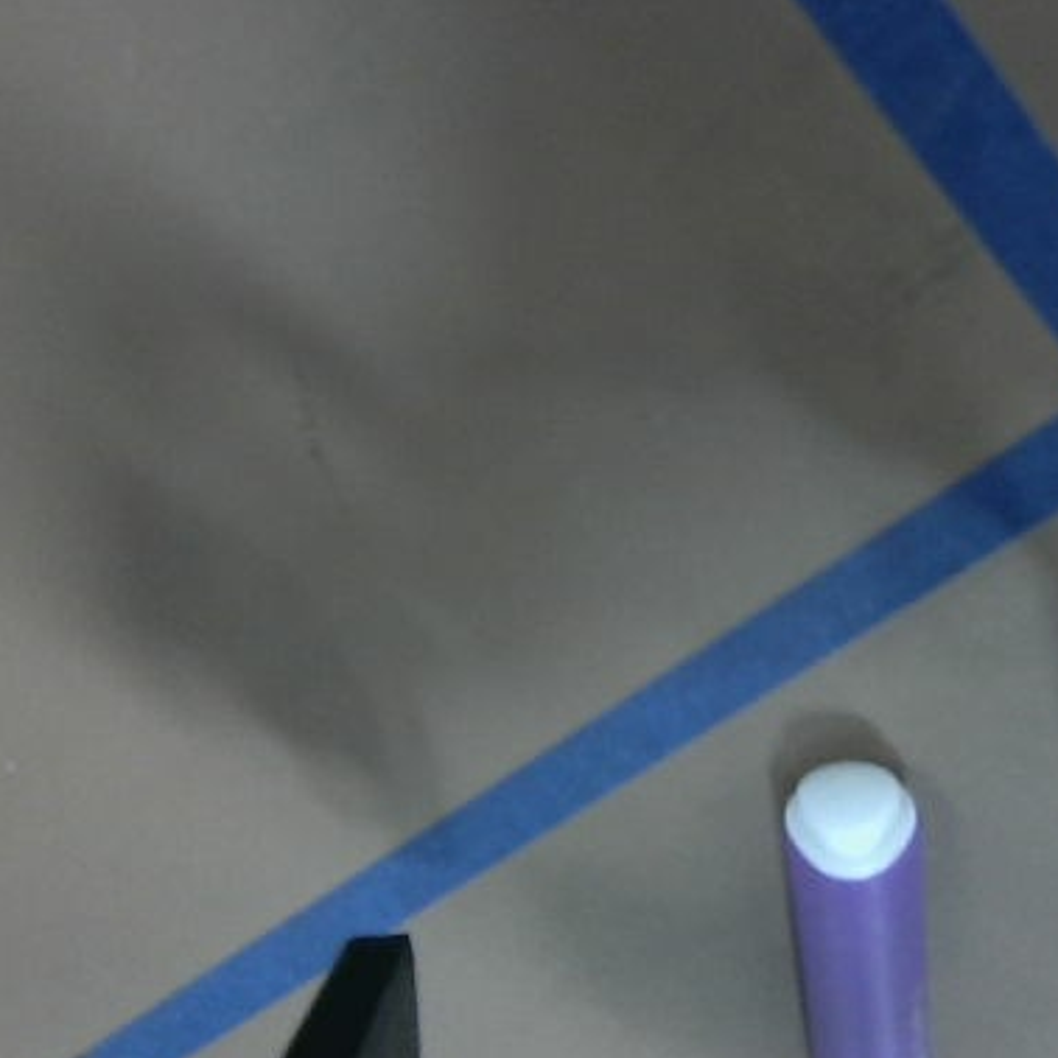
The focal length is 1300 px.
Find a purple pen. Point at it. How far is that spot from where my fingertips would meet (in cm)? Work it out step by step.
Where the fingertips would meet: pixel (799, 957), depth ≈ 16.0 cm
Purple pen: pixel (849, 815), depth ≈ 14.9 cm
Ahead = object depth - fingertip depth = 14.9 - 16.0 = -1.1 cm
Right of the fingertips ≈ 0.5 cm
Down from the fingertips ≈ -2.0 cm
Distance = sqrt(ahead^2 + right^2 + down^2) = sqrt((-1.1)^2 + 0.5^2 + (-2.0)^2) = 2.3 cm
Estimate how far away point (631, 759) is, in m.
0.16
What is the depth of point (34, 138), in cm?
11.9
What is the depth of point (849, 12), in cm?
11.3
